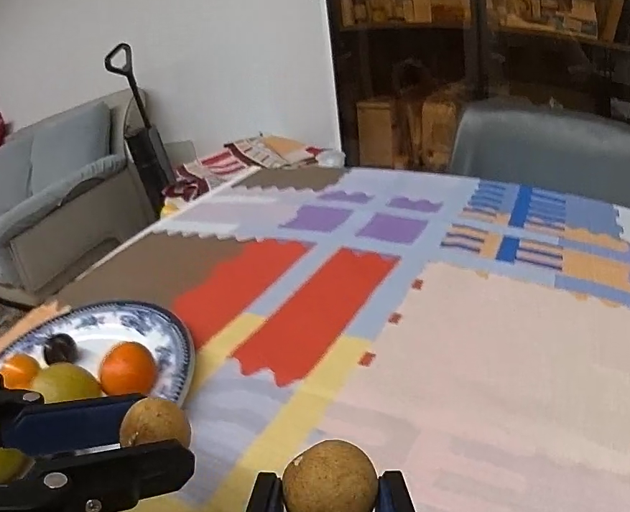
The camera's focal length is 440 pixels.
<question>Estimate the camera's range to the sofa near <35, 195>. Report lengths in centimeters. Tell me briefly.</question>
<answer>The depth is 159.7 centimeters.</answer>
<question>The spot at pixel <8, 129> is how far from the camera in centimeters? Tell me briefly.</question>
<answer>It's about 272.2 centimeters away.</answer>
<question>What's the distance from my viewpoint to the spot at pixel <398, 350> in centimeters? Tell me briefly.</question>
<answer>Depth: 28.0 centimeters.</answer>
